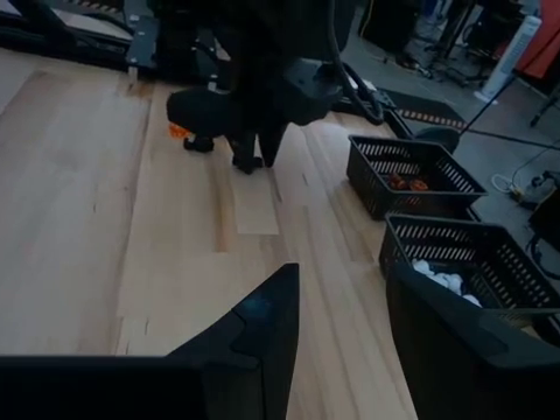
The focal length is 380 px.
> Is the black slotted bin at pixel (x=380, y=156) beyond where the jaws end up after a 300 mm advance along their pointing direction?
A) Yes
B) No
A)
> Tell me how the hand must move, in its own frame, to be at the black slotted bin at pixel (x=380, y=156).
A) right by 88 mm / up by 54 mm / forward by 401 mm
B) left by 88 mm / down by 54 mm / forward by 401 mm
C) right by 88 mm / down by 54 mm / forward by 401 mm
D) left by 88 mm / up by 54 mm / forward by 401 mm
C)
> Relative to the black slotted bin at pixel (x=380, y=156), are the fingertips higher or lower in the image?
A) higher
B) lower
B)
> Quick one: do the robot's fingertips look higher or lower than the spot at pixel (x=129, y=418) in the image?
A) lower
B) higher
B)
